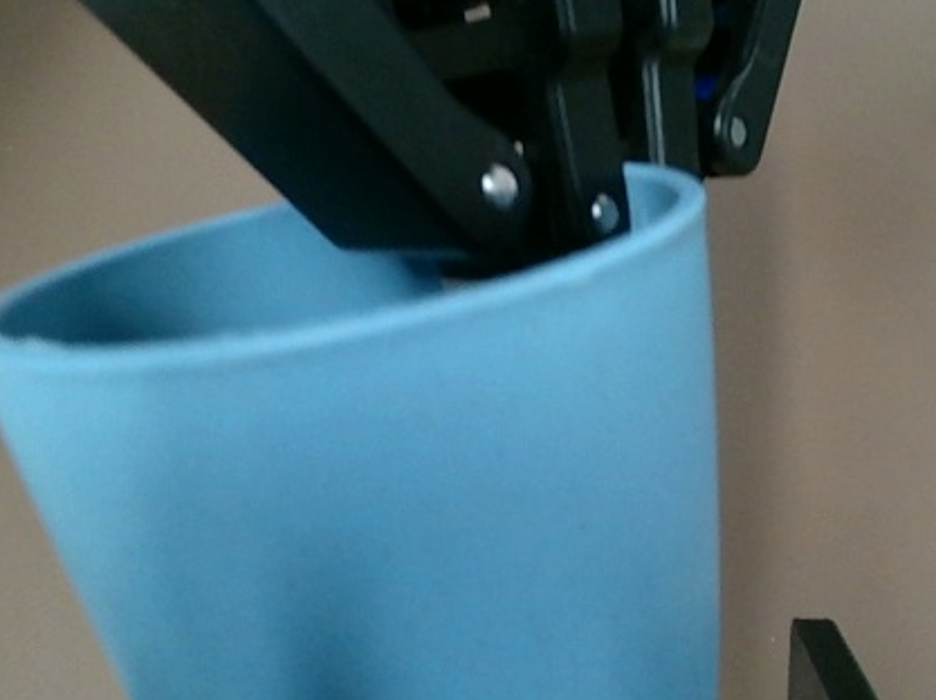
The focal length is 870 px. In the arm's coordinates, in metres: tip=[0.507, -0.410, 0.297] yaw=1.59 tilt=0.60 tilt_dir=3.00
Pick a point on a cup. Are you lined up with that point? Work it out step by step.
Cup: at (409, 523)
Where the gripper would land, going straight down: (538, 634)
Error right in the picture ≈ -0.017 m
Error up in the picture ≈ -0.001 m
Picture right, in the arm's axes = (cos(yaw), sin(yaw)) = (cos(1.59), sin(1.59)) = (-0.019, 1.000)
Picture up, in the arm's axes = (-sin(yaw), cos(yaw)) = (-1.000, -0.019)
Move = error right × picture right + error up × picture up = -0.017 × (-0.019, 1.000) + (-0.001) × (-1.000, -0.019) = (0.001, -0.017) m
Goal = tip + move = (0.507, -0.410) + (0.001, -0.017) = (0.508, -0.427) m
Distance to move = √(0.001² + (-0.017)²) = 0.017 m
Lined up (within 0.02 m)? 0.017 < 0.02, so yes
